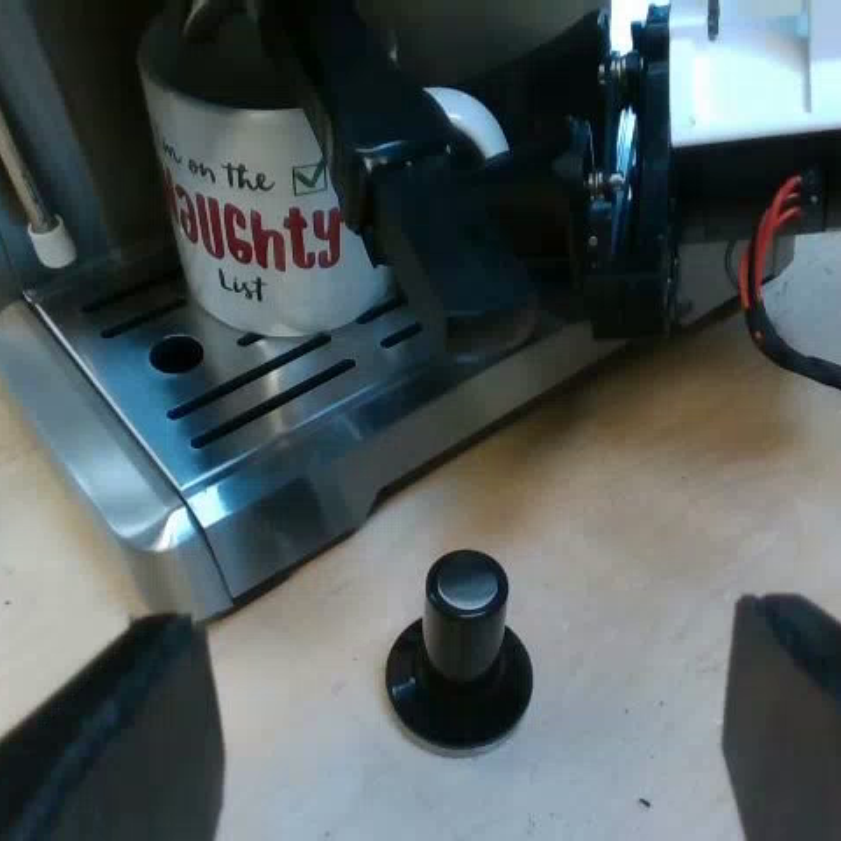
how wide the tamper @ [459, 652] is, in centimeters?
~4.6 centimeters

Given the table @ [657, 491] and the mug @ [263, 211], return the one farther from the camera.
The table

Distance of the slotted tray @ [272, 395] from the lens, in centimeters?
~36.6 centimeters

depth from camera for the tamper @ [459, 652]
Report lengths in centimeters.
~32.0 centimeters

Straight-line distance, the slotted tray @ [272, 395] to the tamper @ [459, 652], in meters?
~0.112 meters

